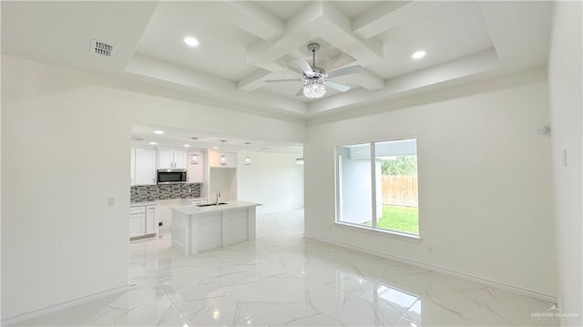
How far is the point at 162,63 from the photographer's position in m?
3.54

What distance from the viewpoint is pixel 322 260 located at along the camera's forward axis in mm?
4543

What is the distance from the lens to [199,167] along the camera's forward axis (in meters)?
8.12

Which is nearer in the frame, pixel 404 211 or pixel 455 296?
pixel 455 296

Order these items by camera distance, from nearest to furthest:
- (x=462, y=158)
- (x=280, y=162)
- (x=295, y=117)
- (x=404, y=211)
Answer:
(x=462, y=158)
(x=404, y=211)
(x=295, y=117)
(x=280, y=162)

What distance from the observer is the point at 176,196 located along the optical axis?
7789 mm

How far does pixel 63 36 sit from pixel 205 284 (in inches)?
130

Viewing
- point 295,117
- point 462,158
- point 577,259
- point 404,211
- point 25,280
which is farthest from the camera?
point 295,117

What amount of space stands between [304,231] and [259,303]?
3324 mm

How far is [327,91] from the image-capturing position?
497 cm

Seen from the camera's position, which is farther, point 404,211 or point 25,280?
point 404,211

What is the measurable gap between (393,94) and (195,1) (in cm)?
335

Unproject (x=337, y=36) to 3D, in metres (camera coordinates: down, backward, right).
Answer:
(-1.33, -2.60, 0.48)

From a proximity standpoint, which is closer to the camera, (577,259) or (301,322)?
(577,259)

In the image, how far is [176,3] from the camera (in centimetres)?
227

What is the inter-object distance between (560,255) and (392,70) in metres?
2.98

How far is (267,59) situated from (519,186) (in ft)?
12.1

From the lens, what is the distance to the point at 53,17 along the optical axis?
2.10 metres

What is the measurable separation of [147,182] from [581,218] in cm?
784

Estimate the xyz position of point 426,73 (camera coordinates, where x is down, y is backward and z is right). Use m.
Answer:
(-1.39, -3.83, 2.09)

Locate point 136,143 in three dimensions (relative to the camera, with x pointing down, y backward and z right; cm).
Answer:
(-53, -658, -412)

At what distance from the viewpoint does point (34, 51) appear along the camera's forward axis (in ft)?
8.64

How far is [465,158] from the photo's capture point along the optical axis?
3.74 meters
